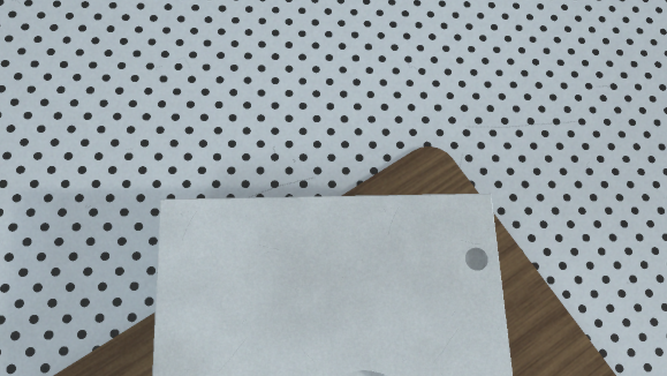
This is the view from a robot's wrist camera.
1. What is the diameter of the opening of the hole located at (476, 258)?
1.0 centimetres
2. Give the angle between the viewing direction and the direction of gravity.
20 deg
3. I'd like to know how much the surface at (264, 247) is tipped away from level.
0 deg
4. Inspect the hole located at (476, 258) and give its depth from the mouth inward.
0.5 centimetres
